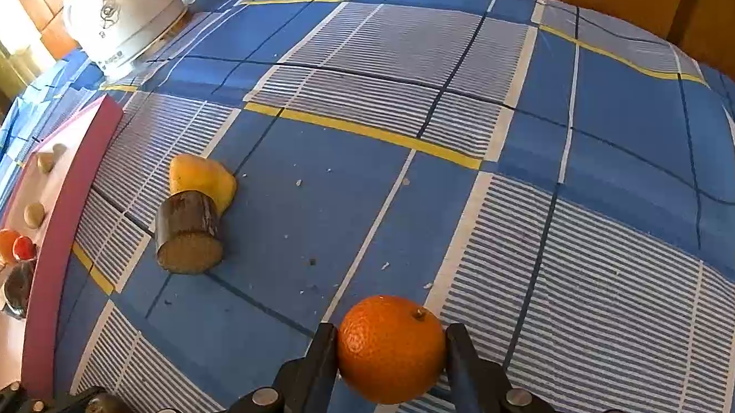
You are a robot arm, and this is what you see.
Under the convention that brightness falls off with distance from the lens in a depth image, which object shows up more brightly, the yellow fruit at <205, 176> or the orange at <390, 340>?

the orange

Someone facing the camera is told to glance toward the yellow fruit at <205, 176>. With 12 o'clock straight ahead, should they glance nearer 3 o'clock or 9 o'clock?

3 o'clock

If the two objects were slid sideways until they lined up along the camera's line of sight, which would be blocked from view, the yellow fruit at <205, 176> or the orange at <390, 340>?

the yellow fruit

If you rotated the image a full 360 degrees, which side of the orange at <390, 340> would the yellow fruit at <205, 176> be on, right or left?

left

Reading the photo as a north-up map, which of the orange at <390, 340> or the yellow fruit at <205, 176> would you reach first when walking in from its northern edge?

the yellow fruit

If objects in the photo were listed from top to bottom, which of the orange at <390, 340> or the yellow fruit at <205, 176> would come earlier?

the yellow fruit

